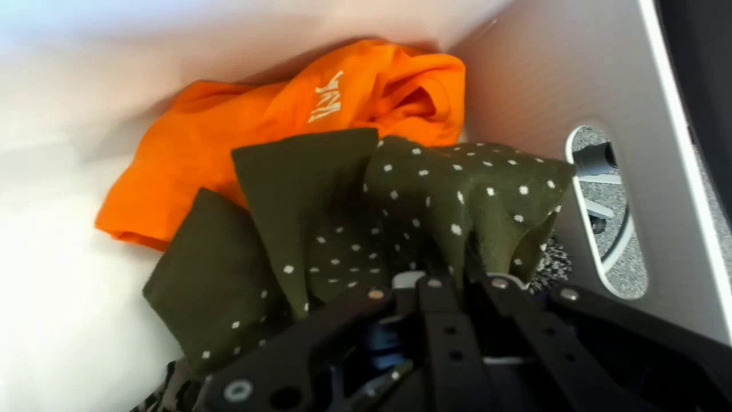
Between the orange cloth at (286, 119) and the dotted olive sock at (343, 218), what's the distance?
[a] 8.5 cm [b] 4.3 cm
[a] 8.5 cm
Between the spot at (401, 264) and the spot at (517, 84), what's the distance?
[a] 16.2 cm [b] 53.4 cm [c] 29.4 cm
[a] 16.2 cm
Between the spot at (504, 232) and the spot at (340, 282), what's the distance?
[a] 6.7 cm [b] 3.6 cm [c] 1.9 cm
[a] 6.7 cm
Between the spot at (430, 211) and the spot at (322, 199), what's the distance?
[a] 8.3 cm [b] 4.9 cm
[b] 4.9 cm
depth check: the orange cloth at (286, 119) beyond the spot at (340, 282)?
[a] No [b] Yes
[b] Yes
